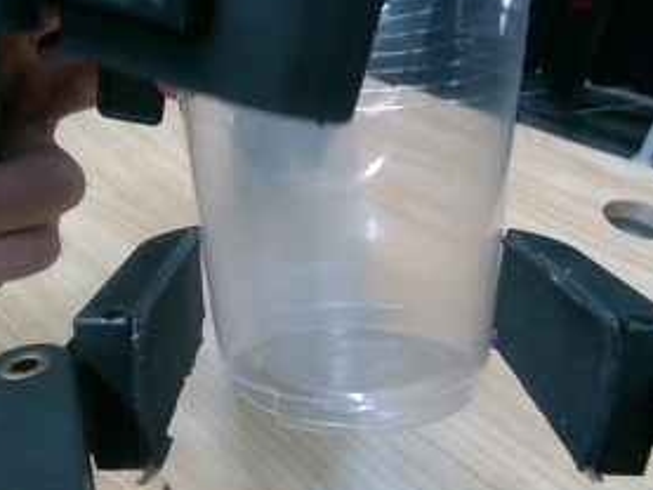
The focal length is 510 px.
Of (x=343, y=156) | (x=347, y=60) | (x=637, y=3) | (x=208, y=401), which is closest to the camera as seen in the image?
(x=347, y=60)

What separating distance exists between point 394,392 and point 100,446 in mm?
51

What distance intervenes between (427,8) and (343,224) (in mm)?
36

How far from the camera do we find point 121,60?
0.064m

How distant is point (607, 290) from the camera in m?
0.082

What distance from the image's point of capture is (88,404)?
7.3 cm

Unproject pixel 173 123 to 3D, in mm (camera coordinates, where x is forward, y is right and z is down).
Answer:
(506, -154, -122)

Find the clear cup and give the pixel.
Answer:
(354, 196)

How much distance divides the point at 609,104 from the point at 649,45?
8.71 inches

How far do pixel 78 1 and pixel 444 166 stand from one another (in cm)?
5.9

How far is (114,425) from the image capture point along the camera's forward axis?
0.245 ft

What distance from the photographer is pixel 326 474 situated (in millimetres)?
237

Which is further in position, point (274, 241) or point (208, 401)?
point (208, 401)

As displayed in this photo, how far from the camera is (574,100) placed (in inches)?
66.12

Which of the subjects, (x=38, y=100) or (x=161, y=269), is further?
(x=38, y=100)

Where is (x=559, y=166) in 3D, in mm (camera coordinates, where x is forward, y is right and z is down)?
(456, 202, -69)

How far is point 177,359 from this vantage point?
8.9cm

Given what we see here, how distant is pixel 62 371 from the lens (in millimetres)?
66
